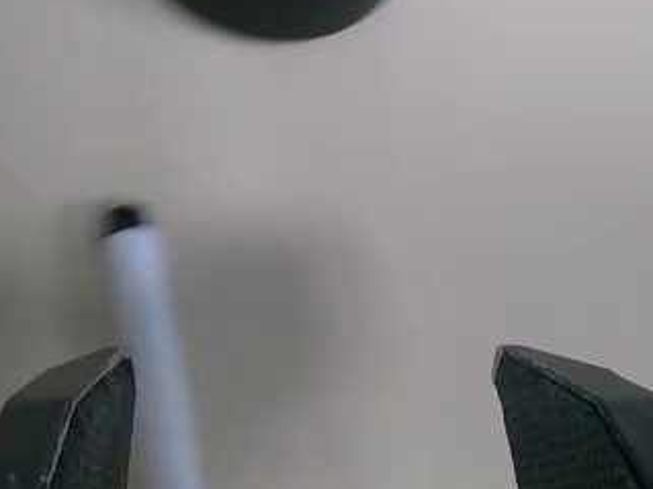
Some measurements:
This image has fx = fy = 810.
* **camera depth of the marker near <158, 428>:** 13 cm
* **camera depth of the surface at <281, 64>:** 17 cm
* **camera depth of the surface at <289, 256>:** 15 cm
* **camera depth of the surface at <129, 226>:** 14 cm
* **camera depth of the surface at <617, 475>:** 7 cm
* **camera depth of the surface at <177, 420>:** 13 cm
